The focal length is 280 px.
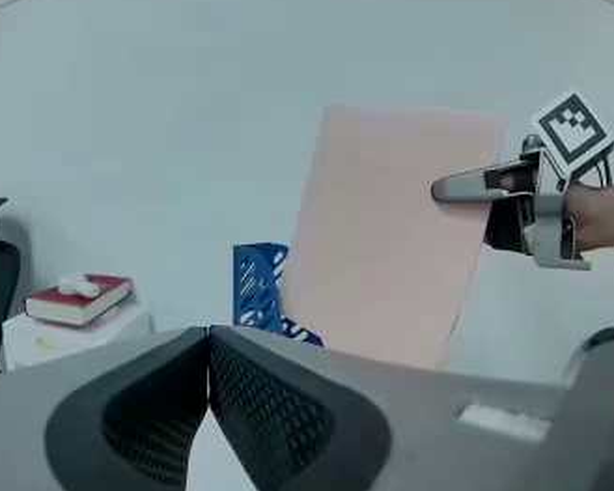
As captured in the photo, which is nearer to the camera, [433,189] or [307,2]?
[433,189]

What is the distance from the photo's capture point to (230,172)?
0.767 meters

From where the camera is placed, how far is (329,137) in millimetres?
392

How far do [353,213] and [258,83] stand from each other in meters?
0.593

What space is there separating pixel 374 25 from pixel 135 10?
2.768 ft

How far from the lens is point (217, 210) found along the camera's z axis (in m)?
0.776

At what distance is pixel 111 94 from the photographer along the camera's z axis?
675 mm

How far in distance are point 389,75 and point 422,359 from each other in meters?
0.785

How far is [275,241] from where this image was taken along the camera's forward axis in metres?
0.809

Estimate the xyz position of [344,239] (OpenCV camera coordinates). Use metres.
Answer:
(0.051, -0.007, 0.403)

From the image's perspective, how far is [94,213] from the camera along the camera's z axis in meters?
0.722

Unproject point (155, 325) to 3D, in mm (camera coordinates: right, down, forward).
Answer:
(-447, 270, 796)

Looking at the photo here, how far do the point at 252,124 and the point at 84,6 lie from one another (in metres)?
0.877

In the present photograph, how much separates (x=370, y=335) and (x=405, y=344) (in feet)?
0.155

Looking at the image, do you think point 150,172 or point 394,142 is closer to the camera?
point 394,142

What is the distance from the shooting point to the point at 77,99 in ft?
2.151

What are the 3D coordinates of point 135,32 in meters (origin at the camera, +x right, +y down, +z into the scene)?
(-0.544, -0.724, 0.655)

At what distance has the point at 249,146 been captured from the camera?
30.14 inches

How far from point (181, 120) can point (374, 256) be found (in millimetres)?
681

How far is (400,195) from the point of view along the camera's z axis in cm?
36.4
